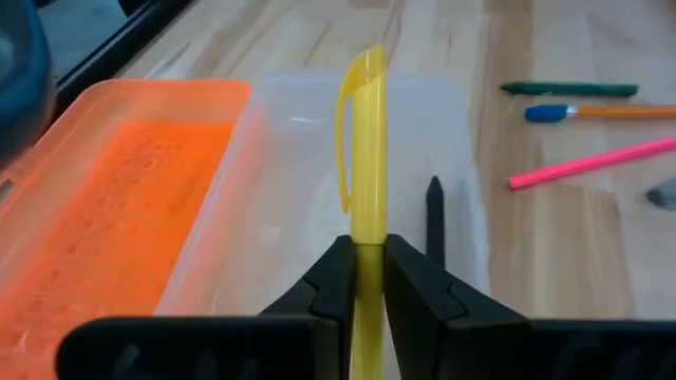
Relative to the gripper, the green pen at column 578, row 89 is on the right.
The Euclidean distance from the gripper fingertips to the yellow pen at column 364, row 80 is 54 mm.
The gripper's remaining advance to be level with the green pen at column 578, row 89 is 159 mm.
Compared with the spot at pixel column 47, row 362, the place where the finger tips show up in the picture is higher.
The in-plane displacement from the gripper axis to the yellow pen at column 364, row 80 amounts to 3 mm left and 52 mm up.
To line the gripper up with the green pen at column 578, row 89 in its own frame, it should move 161 mm right and 43 mm up.
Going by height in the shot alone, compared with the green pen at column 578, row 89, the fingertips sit lower.
